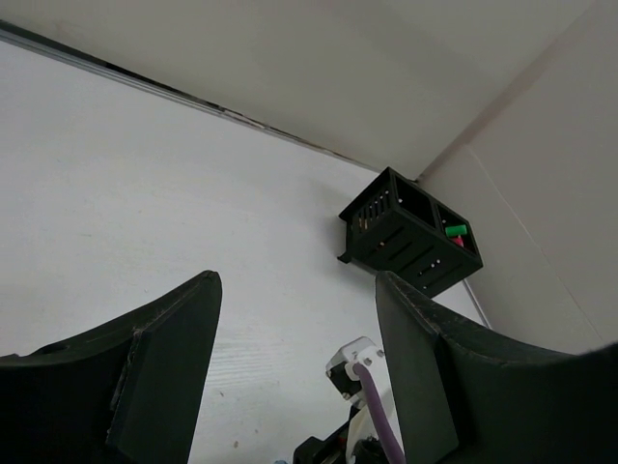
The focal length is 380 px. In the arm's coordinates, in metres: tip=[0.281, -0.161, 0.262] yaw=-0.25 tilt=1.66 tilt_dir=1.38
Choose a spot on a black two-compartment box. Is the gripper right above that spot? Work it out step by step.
Black two-compartment box: at (398, 222)
Going straight down, the gripper lands at: (128, 444)
Error right in the image ≈ 0.242 m
Error up in the image ≈ 0.295 m
Image right, in the arm's axes = (cos(yaw), sin(yaw)) = (cos(-0.25), sin(-0.25)) = (0.969, -0.247)
Image up, in the arm's axes = (-sin(yaw), cos(yaw)) = (0.247, 0.969)
Move = error right * image right + error up * image up = 0.242 * (0.969, -0.247) + 0.295 * (0.247, 0.969) = (0.307, 0.226) m
Target = tip + move = (0.281, -0.161) + (0.307, 0.226) = (0.588, 0.065) m
Distance to move = sqrt(0.307^2 + 0.226^2) = 0.381 m
Lined up (within 0.02 m)? 0.381 >= 0.02, so no
